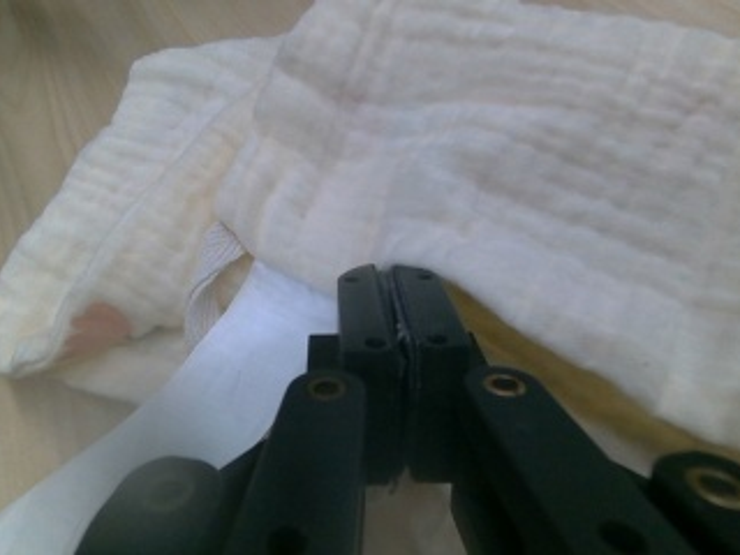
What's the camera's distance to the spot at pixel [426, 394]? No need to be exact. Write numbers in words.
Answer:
seventy-eight millimetres
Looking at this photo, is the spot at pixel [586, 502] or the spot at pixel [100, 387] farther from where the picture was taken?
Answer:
the spot at pixel [100, 387]
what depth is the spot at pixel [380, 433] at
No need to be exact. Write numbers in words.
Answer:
seventy-eight millimetres
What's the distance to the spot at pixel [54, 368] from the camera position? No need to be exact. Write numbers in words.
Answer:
one hundred thirty-five millimetres
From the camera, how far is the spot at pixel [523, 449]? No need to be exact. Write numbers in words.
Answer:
sixty millimetres
